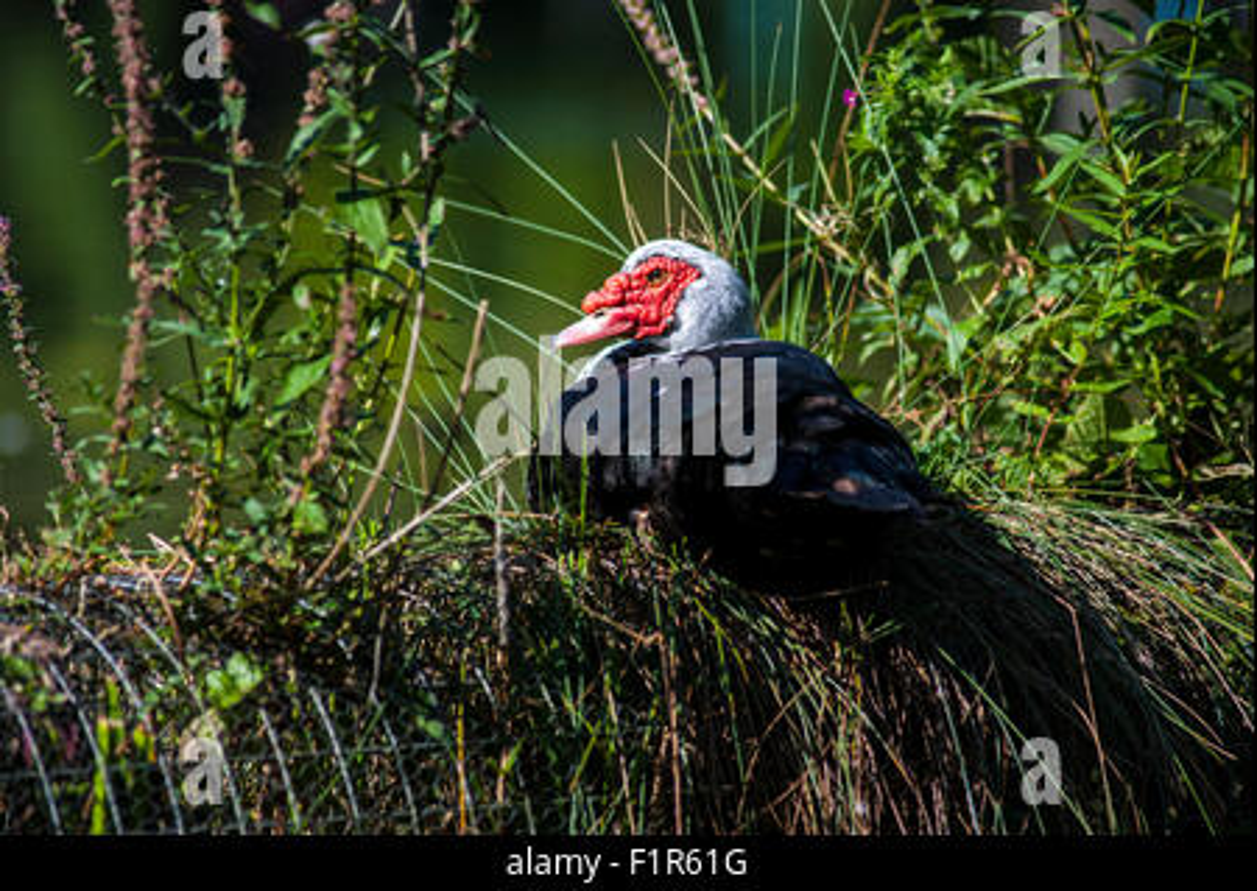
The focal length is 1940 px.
What depth does the camera see the muscovy duck at column 722, row 392 at in meters? No need to be exact. Answer in a sentence. Answer: From the viewpoint of this photo, the muscovy duck at column 722, row 392 is 1.4 meters away.
